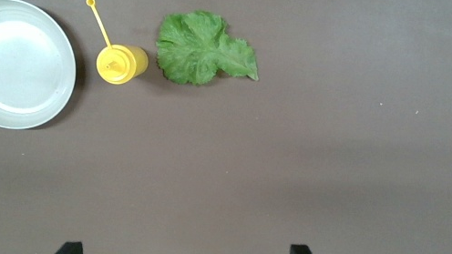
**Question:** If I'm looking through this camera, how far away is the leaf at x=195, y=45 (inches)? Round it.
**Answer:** Somewhere near 22 inches.

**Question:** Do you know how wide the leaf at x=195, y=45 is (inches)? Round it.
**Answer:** Somewhere near 5 inches.

